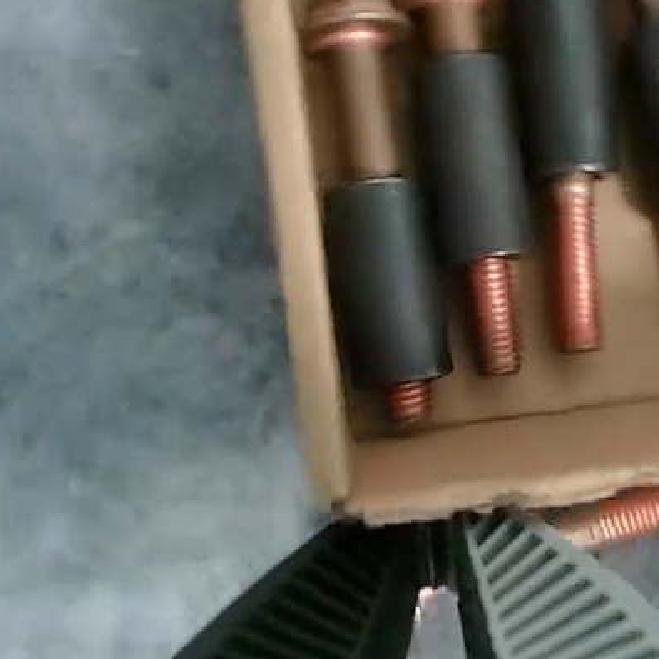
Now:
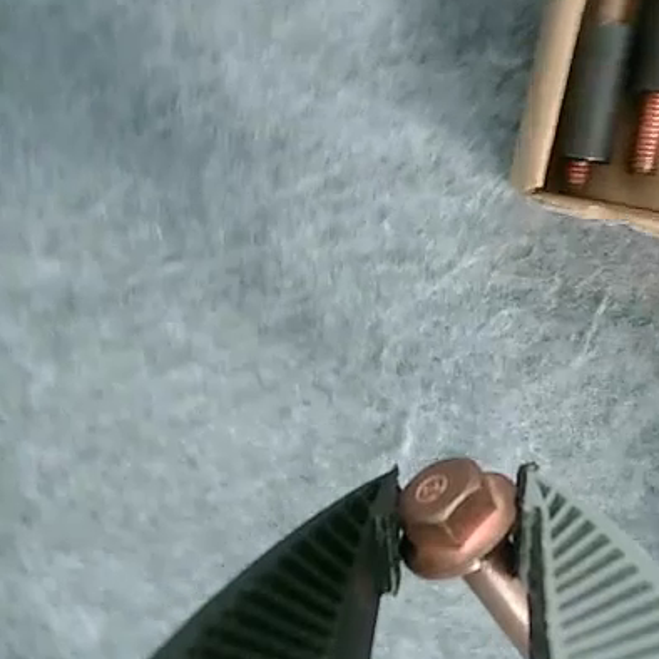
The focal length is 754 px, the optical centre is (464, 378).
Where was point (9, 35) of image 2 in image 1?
out of view
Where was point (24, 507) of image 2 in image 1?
out of view
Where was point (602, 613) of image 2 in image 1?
moved
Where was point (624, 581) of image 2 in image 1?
on the gripper
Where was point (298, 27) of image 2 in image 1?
out of view
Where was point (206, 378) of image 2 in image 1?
out of view
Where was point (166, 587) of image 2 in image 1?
out of view
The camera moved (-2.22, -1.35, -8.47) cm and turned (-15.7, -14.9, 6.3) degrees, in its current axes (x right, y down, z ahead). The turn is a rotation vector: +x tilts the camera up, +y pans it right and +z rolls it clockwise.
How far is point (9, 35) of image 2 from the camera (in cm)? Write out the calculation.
In image 1: out of view, so can't triangulate
Depth by eye ≈ 21.2 cm
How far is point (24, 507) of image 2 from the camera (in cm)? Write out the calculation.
In image 1: out of view, so can't triangulate
Depth by eye ≈ 24.8 cm
